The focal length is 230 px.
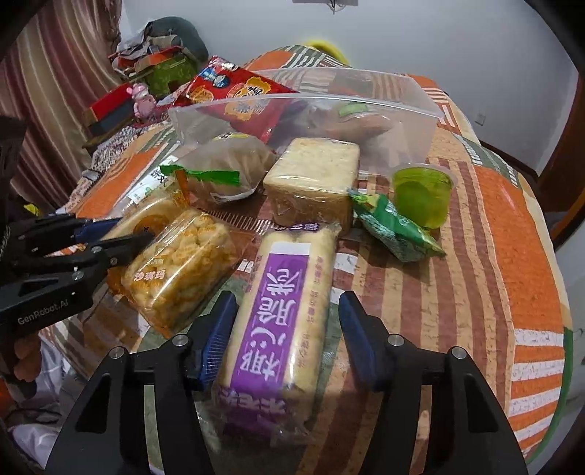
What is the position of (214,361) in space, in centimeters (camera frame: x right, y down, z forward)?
(-2.7, 4.5, 7.4)

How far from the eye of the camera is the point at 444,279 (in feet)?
0.386

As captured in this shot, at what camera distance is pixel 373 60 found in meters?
1.044

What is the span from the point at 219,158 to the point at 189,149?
8.3 cm

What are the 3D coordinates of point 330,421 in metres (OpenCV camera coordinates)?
(0.020, 0.079, 0.076)

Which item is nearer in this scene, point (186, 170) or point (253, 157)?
point (186, 170)

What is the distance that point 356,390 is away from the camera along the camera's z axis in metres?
0.084

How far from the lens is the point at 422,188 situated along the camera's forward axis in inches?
5.12

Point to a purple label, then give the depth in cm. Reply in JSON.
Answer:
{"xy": [281, 310], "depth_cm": 9.7}

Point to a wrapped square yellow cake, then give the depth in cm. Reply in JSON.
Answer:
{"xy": [314, 178], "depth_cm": 13.6}

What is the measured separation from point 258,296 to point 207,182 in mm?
81

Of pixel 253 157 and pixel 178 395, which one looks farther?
pixel 253 157

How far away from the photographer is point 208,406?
83 mm

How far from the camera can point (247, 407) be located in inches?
2.78

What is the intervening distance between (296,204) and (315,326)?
0.075 meters

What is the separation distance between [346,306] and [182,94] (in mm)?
239

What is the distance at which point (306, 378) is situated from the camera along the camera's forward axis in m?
0.077

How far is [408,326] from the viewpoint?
0.101 m

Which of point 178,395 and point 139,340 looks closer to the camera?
point 178,395
